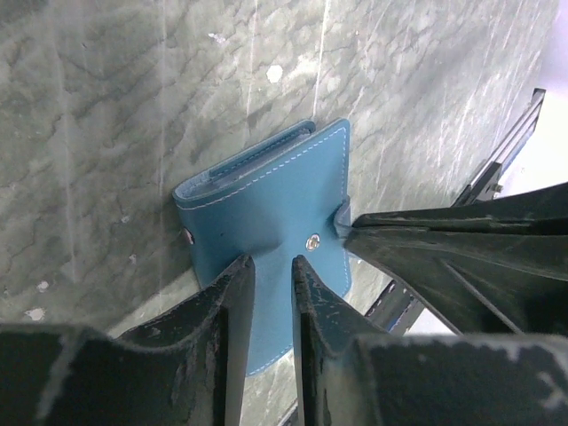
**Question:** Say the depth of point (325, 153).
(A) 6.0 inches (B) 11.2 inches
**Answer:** A

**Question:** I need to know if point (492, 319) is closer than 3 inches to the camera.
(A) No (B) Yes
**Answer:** A

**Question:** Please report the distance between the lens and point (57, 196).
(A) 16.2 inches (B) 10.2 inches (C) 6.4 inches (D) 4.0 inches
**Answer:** D

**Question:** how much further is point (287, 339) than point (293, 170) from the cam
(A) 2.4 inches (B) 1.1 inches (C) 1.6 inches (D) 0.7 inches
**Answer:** C

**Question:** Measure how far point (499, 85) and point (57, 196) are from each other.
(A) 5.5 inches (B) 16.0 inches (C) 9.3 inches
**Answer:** B

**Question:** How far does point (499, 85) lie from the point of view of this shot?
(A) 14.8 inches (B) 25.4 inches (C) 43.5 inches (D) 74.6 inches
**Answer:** A

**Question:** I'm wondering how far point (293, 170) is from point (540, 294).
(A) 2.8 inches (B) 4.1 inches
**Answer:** B

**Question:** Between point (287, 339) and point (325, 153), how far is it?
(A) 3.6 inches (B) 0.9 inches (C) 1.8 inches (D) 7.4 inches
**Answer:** A

